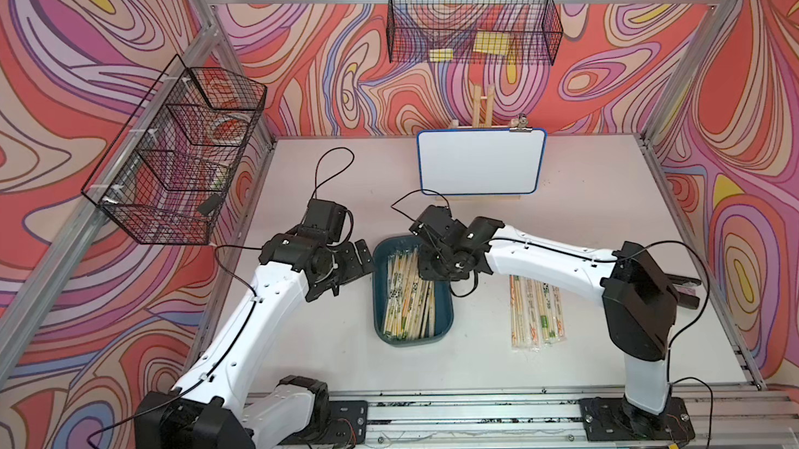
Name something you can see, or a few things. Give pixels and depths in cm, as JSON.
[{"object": "panda print chopstick pack", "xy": [551, 306], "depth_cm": 89.3}, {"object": "red green chopstick pack", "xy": [518, 289], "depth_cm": 91.6}, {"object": "red print chopstick pack", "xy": [560, 328], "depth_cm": 86.1}, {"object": "yellow note small", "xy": [446, 55], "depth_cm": 84.3}, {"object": "white board blue frame", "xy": [462, 161], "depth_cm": 96.7}, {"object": "yellow note large", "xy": [485, 42], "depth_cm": 91.1}]
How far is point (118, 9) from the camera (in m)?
0.69
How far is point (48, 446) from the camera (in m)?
0.57
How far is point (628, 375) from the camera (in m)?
0.60
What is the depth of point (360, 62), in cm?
107.5
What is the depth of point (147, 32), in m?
0.76
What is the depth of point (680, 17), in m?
0.97
